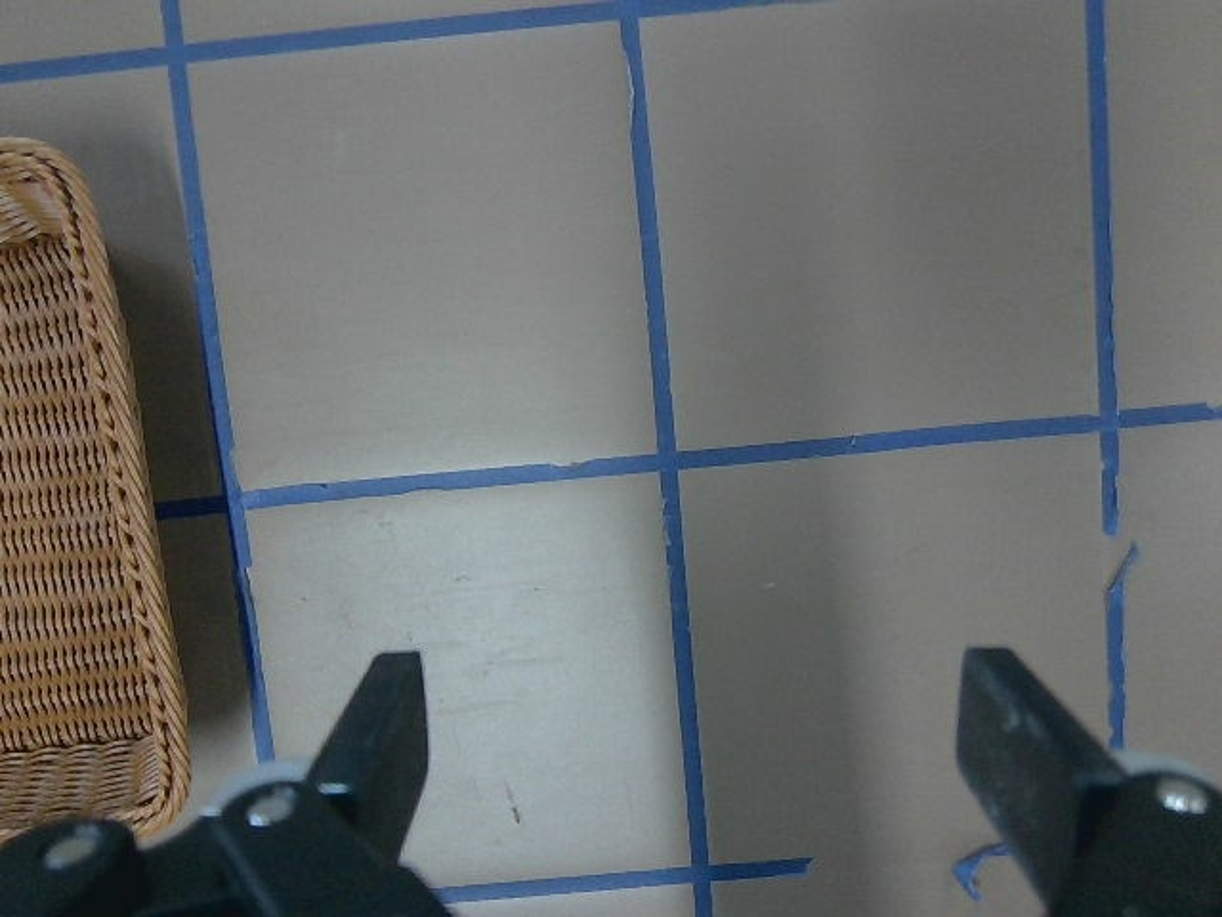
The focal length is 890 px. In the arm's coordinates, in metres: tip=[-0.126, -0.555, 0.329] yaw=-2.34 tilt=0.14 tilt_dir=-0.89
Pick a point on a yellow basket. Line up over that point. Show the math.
Yellow basket: at (90, 679)
Where the gripper would land: (653, 484)
Gap right in the image ≈ -0.301 m
Gap up in the image ≈ -0.096 m
Image right, in the arm's axes = (cos(yaw), sin(yaw)) = (cos(-2.34), sin(-2.34)) = (-0.696, -0.718)
Image up, in the arm's axes = (-sin(yaw), cos(yaw)) = (0.718, -0.696)
Move = gap right × image right + gap up × image up = -0.301 × (-0.696, -0.718) + (-0.096) × (0.718, -0.696) = (0.141, 0.283) m
Goal = tip + move = (-0.126, -0.555) + (0.141, 0.283) = (0.015, -0.272) m
Distance to move = √(0.141² + 0.283²) = 0.316 m
Lined up already (within 0.02 m)? 0.316 ≥ 0.02, so no
